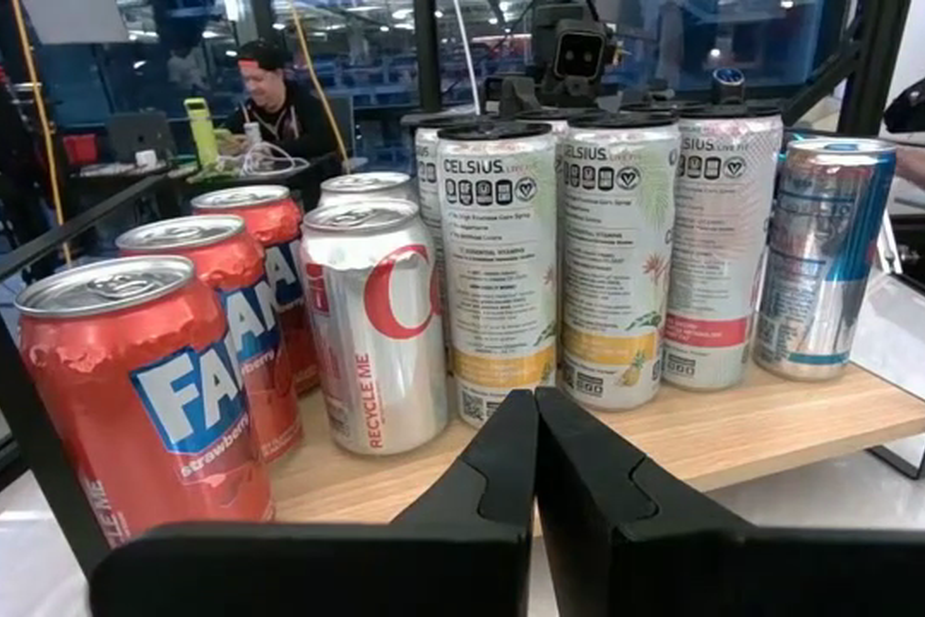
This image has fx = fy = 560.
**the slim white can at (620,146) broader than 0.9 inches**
Yes

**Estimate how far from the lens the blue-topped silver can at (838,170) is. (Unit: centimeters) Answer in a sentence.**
The depth of the blue-topped silver can at (838,170) is 28.3 centimeters.

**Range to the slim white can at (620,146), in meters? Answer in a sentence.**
The slim white can at (620,146) sits 0.250 meters from the camera.

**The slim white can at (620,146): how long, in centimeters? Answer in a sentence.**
At full length, the slim white can at (620,146) measures close to 15.4 centimeters.

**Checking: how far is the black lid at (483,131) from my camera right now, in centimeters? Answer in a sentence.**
Seen from the camera, the black lid at (483,131) lies at a depth of 25.5 centimeters.

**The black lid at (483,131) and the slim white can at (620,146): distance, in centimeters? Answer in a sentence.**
In the real scene, the black lid at (483,131) and the slim white can at (620,146) are separated by 6.3 centimeters, point to point.

